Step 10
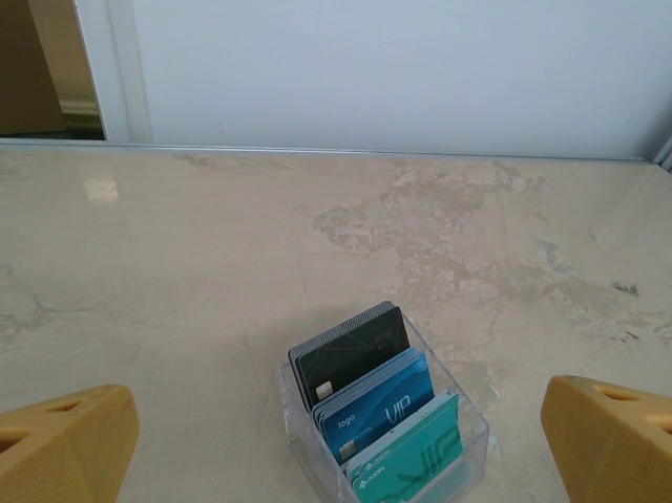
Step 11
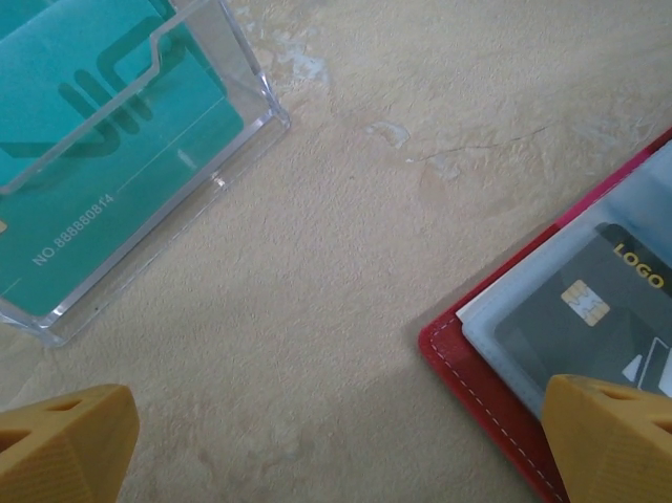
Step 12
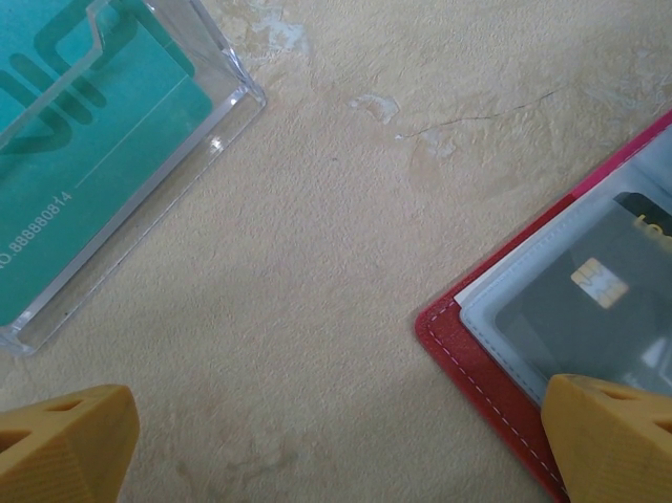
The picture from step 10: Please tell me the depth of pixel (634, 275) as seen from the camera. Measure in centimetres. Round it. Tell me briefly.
I'd estimate 48cm.
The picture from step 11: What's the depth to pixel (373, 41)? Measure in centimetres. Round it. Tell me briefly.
Maybe 16cm.
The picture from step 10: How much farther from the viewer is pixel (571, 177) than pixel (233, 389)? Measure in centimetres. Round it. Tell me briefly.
Looks like 34cm.
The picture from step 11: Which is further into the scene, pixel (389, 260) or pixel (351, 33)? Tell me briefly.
Pixel (351, 33) lies farther out.
